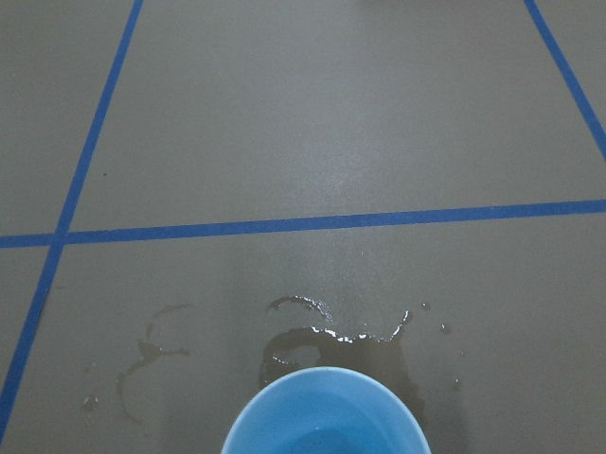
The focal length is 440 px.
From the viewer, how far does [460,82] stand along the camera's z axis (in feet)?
1.199

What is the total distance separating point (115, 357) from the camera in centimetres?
26.3

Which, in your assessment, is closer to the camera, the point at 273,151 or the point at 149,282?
the point at 149,282

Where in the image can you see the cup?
(326, 415)

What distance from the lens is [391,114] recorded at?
35.1 centimetres

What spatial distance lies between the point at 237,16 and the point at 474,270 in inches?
13.22

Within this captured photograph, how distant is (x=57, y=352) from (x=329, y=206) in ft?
0.647

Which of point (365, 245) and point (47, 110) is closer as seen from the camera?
point (365, 245)

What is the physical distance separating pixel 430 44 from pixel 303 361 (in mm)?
302

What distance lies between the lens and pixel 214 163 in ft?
1.108

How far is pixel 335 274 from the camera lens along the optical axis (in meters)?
0.281

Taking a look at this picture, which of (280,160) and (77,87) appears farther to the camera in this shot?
(77,87)

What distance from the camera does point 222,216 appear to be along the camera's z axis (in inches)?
12.25

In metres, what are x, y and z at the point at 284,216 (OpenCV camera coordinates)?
(-0.013, -0.006, 0.308)

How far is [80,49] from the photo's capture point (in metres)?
0.426

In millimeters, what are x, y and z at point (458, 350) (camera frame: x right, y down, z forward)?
(89, 72, 251)

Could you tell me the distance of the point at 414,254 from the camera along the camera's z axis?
0.285 m

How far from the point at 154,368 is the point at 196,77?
0.256 metres
